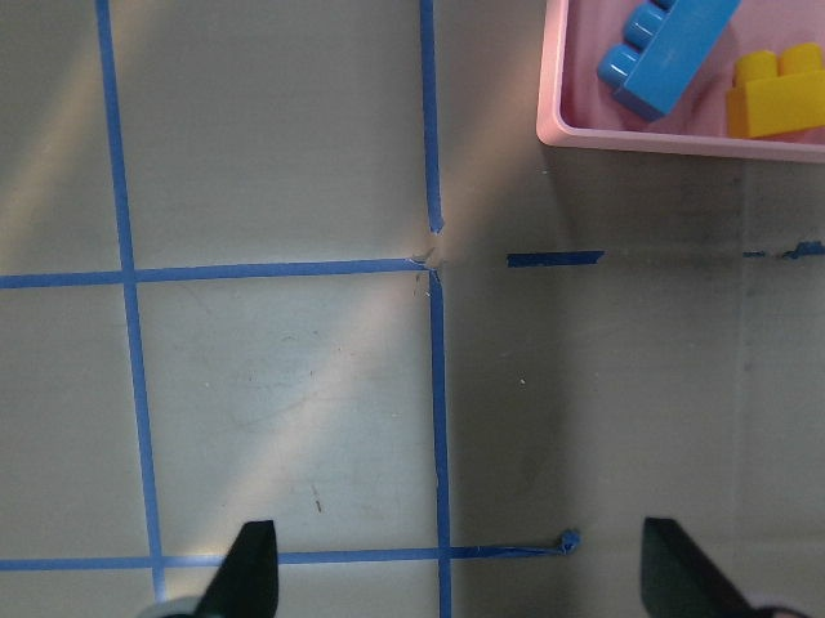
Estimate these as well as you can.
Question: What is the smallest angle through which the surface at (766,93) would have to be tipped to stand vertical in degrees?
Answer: 88°

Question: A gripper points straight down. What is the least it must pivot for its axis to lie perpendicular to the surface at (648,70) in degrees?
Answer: 4°

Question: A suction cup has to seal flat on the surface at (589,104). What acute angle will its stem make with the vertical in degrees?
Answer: 2°

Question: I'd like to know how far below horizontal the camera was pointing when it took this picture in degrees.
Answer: 83°

